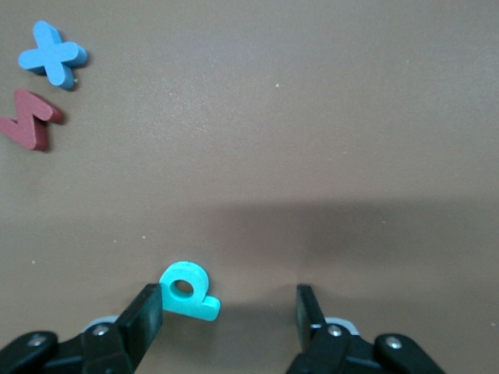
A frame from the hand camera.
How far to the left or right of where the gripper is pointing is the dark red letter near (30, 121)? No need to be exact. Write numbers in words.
Four inches left
